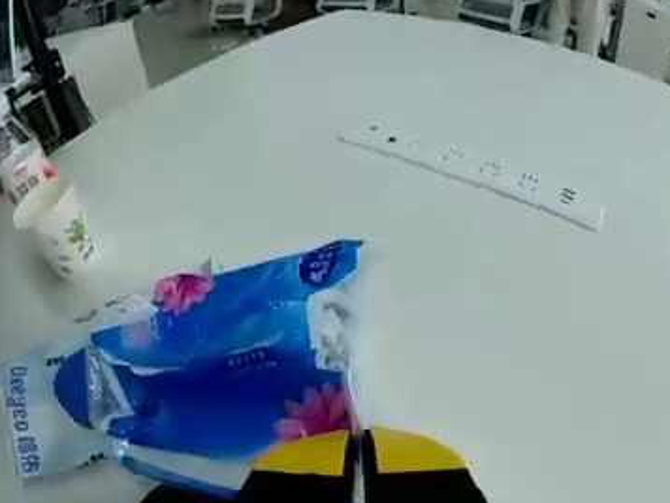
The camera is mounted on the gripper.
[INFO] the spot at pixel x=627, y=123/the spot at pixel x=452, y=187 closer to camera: spot at pixel x=452, y=187
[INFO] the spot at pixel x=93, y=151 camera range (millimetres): 514
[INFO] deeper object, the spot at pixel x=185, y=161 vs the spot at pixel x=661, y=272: spot at pixel x=185, y=161
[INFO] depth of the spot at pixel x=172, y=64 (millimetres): 3177
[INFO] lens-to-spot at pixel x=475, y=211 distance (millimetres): 334
